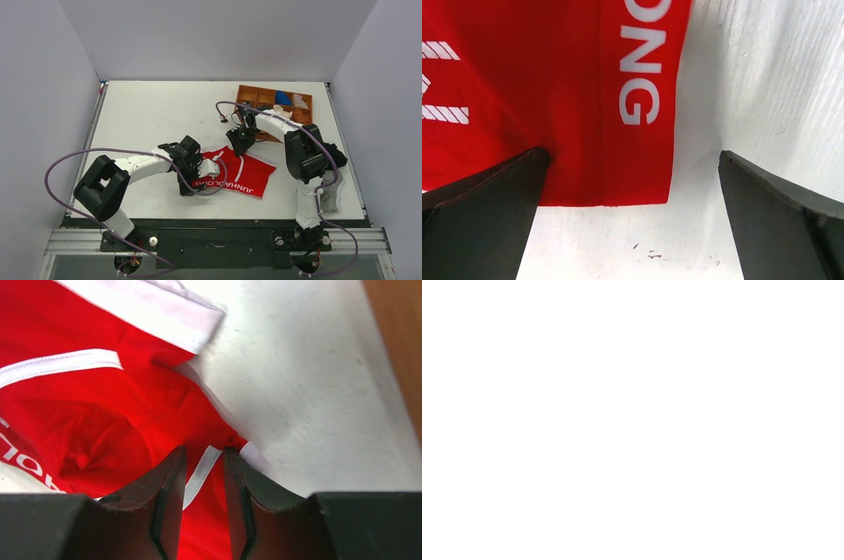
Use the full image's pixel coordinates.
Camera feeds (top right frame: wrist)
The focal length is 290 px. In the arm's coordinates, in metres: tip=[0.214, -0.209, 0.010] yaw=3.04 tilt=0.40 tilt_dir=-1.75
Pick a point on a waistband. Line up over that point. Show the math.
Waistband: at (640, 59)
Where the gripper would land: (631, 155)
Offset right in the image ≈ 0.005 m
Offset up in the image ≈ 0.051 m
Image right, in the arm's axes = (cos(yaw), sin(yaw)) = (cos(3.04), sin(3.04)) = (-0.995, 0.101)
Image up, in the arm's axes = (-sin(yaw), cos(yaw)) = (-0.101, -0.995)
Move = offset right × image right + offset up × image up = 0.005 × (-0.995, 0.101) + 0.051 × (-0.101, -0.995) = (-0.010, -0.050) m
Goal = tip + move = (0.214, -0.209) + (-0.010, -0.050) = (0.204, -0.259) m
Length of the move = √((-0.010)² + (-0.050)²) = 0.051 m
Lined up before the move (within 0.02 m)? 0.051 ≥ 0.02, so no
